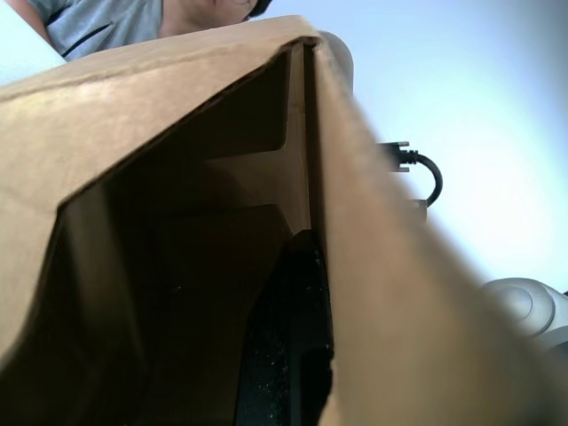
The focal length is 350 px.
The estimated depth of pixel (533, 311) from the camera is twenty-nine centimetres.
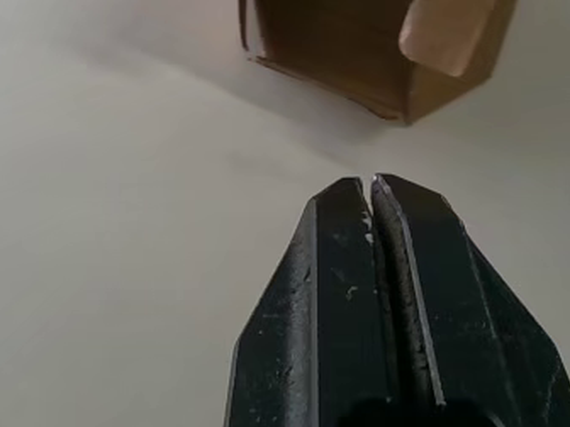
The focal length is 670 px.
The estimated depth of pixel (445, 234) from the camera is seven centimetres.
